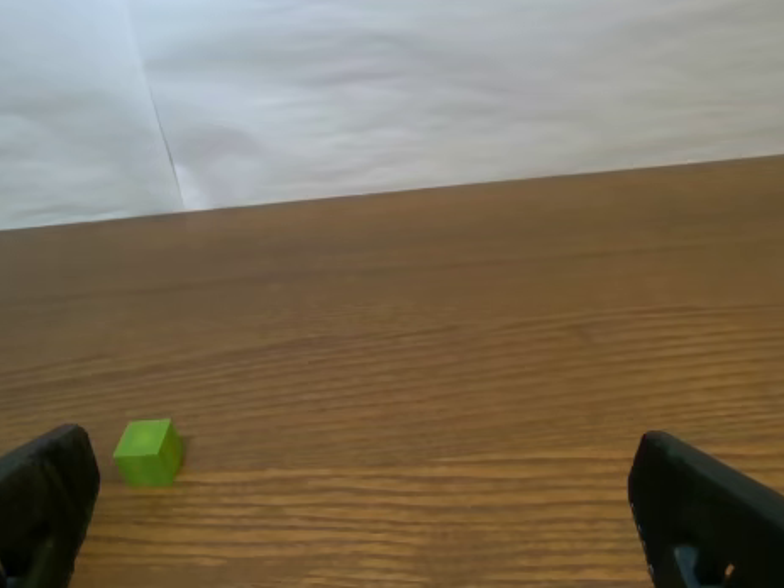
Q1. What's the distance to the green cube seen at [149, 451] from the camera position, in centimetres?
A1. 31.4 centimetres.

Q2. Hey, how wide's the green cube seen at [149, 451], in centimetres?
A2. 3.9 centimetres.

